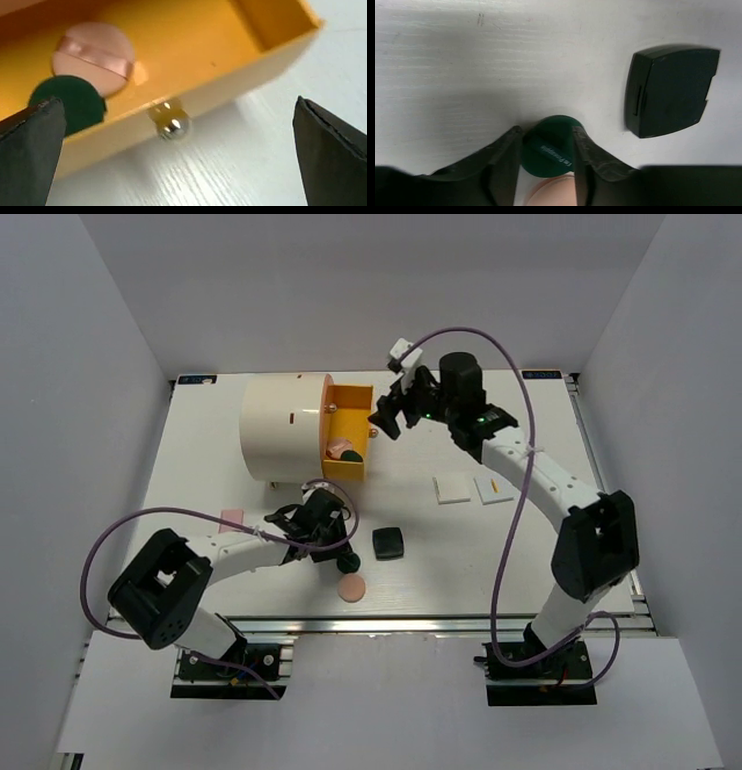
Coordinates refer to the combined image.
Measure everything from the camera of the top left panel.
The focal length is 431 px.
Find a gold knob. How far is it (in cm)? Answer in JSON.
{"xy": [171, 120], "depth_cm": 27.1}
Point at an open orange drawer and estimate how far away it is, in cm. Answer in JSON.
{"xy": [262, 16], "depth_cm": 33.2}
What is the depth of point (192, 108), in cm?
29.6
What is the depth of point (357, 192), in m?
0.09
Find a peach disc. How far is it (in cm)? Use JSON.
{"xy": [95, 55], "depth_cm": 31.2}
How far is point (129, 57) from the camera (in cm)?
32.1
